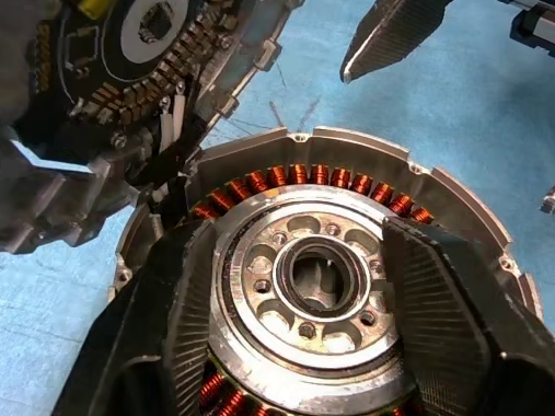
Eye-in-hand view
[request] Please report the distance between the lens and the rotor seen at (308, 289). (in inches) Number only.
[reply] 4.3
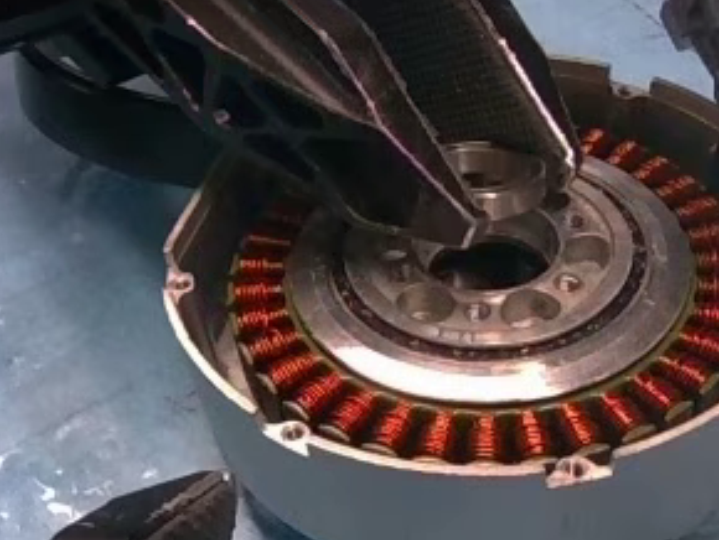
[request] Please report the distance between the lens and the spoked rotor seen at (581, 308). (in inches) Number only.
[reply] 5.4
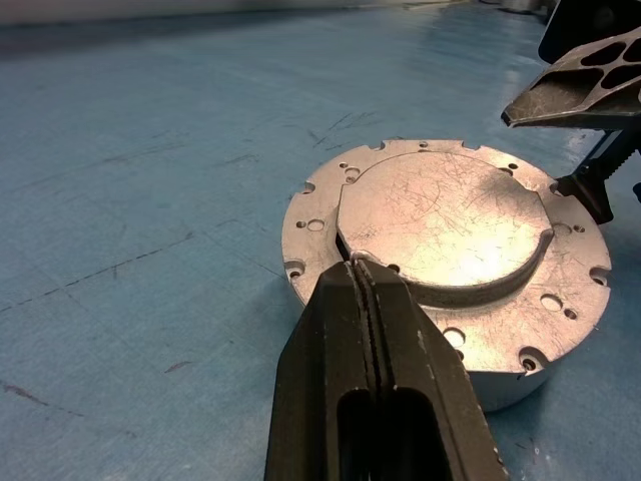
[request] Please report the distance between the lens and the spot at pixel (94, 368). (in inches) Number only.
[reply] 4.6
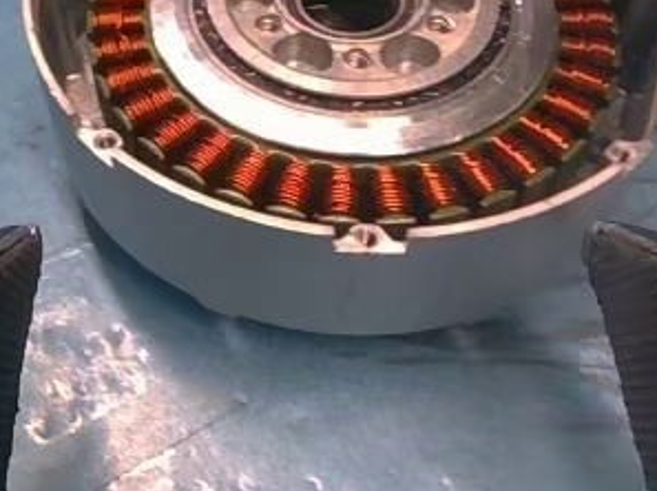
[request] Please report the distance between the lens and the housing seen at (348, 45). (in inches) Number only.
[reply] 4.9
